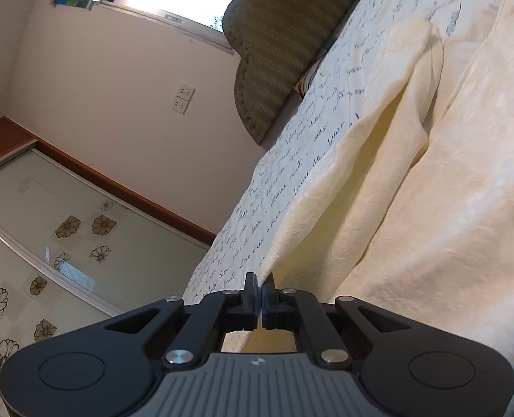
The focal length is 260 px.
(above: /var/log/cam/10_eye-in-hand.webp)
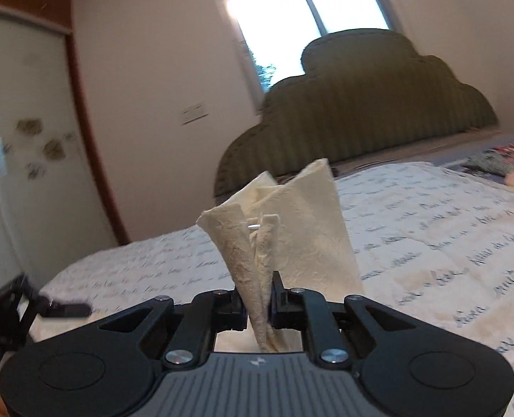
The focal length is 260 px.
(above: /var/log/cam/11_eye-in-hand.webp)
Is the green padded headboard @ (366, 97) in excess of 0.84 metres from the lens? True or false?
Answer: True.
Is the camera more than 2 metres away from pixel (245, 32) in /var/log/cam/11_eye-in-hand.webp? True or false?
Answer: False.
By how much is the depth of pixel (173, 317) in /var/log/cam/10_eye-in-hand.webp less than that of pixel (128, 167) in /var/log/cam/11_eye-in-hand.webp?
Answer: 1.556 metres.
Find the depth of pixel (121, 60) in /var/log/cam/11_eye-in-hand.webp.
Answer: ~1.450 metres.
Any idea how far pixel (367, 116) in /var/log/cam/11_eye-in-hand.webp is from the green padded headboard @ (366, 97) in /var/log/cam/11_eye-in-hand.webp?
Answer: ~0.122 metres.
